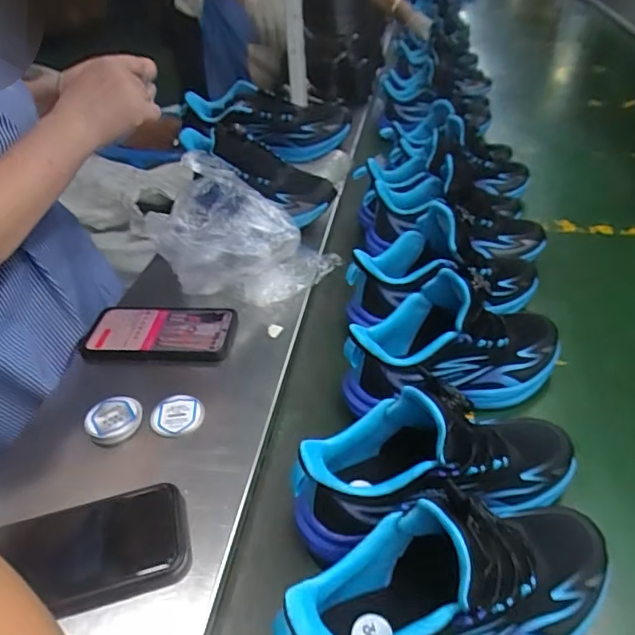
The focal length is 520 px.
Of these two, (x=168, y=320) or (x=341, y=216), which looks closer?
(x=168, y=320)

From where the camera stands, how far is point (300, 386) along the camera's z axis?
571 millimetres

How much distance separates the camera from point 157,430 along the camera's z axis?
0.498 metres

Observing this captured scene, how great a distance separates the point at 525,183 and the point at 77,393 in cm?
76.1

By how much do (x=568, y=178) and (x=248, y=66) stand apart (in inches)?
36.19

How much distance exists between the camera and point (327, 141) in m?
0.851

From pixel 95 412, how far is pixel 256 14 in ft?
3.178

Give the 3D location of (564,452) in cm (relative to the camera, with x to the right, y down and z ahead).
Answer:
(20.6, 11.3, 43.6)

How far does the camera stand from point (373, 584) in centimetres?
35.9

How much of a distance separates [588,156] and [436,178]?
17.04 inches

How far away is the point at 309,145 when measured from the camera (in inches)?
33.48

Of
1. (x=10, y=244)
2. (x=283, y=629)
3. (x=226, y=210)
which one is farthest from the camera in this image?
(x=226, y=210)

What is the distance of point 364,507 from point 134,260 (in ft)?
3.134

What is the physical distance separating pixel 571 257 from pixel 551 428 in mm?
406

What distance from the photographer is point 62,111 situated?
1.677ft

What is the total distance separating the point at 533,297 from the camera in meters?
0.638

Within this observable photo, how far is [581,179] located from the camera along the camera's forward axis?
0.942m

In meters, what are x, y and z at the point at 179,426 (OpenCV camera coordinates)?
(-0.132, 0.105, 0.504)

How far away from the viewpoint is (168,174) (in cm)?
146.8

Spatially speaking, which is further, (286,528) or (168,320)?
(168,320)

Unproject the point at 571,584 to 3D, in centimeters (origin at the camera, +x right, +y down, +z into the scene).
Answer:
(17.0, 17.9, 35.1)

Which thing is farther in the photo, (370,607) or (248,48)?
(248,48)

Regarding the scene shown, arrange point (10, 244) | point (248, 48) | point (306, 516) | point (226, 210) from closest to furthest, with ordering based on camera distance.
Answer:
point (306, 516) → point (10, 244) → point (226, 210) → point (248, 48)
